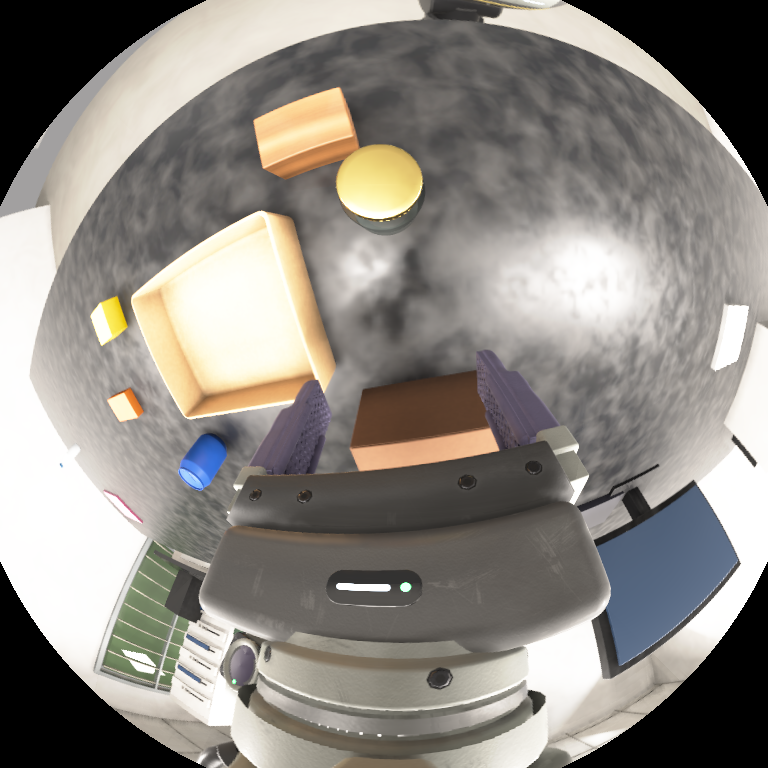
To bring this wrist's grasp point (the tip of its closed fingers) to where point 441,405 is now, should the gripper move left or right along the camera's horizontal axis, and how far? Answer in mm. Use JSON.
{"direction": "right", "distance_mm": 46}

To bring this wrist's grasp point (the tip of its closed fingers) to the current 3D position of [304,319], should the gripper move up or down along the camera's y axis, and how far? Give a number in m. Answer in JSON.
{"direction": "up", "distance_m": 0.058}

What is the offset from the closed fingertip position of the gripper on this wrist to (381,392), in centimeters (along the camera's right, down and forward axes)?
(-1.2, 0.9, 13.1)

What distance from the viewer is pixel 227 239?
0.612 feet

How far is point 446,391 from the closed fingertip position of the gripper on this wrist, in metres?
0.12

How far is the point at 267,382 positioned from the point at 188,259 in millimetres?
176

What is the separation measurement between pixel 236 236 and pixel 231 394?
7.76 inches

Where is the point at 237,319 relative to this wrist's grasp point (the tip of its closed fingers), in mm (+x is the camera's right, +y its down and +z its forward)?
(-180, -76, 104)

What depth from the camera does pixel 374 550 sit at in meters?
0.05

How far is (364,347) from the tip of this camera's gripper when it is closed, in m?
0.13

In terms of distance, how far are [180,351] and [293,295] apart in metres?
0.22

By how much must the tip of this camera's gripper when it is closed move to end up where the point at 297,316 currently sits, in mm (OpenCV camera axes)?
(-82, -57, 47)

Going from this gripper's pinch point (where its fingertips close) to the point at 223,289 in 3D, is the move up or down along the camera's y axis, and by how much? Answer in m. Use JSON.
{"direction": "up", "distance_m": 0.109}

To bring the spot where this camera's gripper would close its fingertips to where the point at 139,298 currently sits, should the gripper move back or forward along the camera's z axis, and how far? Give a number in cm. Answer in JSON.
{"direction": "forward", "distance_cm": 4.4}

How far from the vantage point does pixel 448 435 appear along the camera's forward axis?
0.20m

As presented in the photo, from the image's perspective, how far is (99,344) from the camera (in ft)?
0.93

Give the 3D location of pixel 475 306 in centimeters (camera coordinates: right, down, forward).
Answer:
(9.5, -8.1, 24.5)

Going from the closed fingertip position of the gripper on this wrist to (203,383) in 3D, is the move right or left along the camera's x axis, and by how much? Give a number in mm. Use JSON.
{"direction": "left", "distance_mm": 270}

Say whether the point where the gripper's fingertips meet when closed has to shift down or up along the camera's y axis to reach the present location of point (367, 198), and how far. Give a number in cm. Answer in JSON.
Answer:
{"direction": "up", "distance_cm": 10.8}

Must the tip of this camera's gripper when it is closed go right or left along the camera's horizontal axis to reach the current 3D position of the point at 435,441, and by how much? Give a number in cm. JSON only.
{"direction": "right", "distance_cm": 3.4}
